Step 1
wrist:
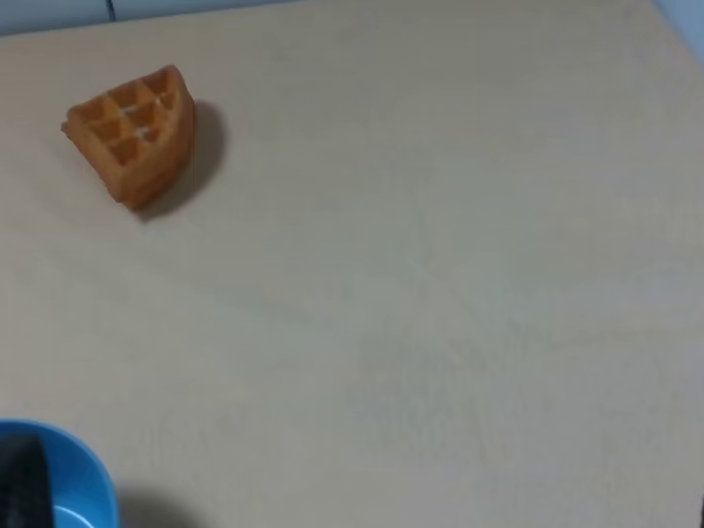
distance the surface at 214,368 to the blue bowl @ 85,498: 9.4 centimeters
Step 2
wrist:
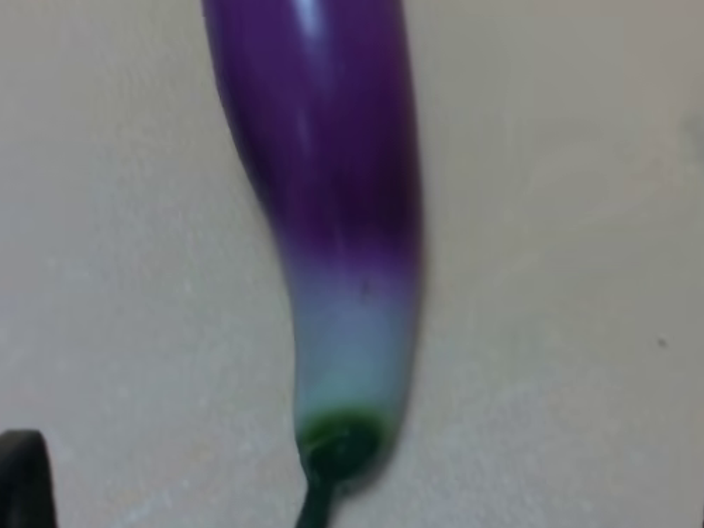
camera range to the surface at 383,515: 25.0 centimeters
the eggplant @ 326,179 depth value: 20.4 centimeters
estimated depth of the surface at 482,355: 24.7 centimeters
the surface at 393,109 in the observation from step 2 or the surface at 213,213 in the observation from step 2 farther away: the surface at 213,213 in the observation from step 2
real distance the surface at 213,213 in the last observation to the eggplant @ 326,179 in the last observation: 5.4 centimeters
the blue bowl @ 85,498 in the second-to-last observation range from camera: 38.7 centimeters
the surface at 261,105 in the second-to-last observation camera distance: 58.8 centimeters
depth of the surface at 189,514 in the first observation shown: 40.0 centimeters
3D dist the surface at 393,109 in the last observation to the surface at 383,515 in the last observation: 11.9 centimeters
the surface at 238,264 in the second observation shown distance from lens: 24.6 centimeters
